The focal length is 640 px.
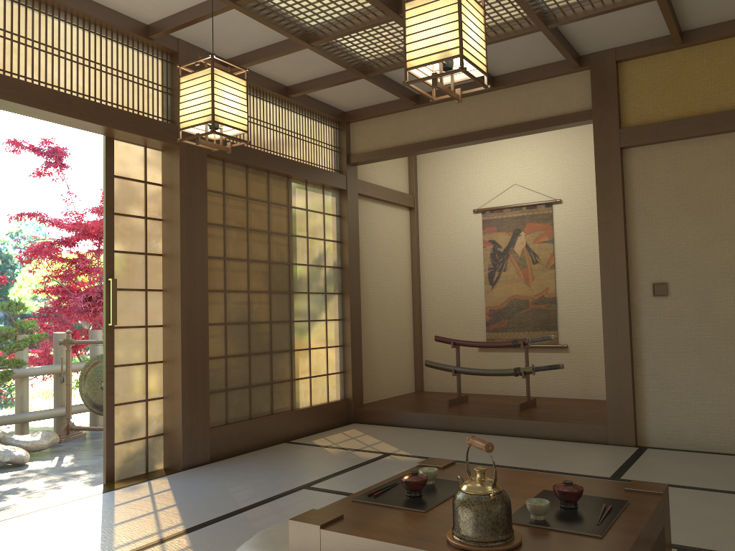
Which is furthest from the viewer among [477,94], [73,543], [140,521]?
[477,94]

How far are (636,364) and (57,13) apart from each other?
4560 millimetres

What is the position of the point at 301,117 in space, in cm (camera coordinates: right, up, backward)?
(-59, 143, -576)

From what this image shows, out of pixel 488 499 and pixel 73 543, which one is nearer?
pixel 488 499

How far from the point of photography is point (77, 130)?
1026cm

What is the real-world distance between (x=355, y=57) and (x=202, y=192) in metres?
1.53

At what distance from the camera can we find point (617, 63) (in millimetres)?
4886

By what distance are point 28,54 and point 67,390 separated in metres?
3.55

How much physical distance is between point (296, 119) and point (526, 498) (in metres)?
4.23

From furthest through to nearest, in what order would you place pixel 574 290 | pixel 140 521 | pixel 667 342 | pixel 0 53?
1. pixel 574 290
2. pixel 667 342
3. pixel 0 53
4. pixel 140 521

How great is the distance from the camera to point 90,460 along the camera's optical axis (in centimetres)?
515

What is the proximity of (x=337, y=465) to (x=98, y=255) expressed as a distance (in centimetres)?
474

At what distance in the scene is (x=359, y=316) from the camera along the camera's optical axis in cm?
621

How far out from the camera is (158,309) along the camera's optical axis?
4.45 metres

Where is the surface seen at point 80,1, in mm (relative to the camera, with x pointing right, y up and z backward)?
(-1740, 1662, -3853)

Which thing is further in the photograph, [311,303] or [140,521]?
[311,303]

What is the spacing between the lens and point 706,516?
307 centimetres

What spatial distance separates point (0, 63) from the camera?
3.52m

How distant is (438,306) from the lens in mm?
7154

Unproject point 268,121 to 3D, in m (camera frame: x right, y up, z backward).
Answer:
(-0.83, 1.30, -5.38)

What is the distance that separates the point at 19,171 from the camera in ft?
31.8

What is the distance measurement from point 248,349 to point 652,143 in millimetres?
3427

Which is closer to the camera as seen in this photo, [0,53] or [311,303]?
[0,53]
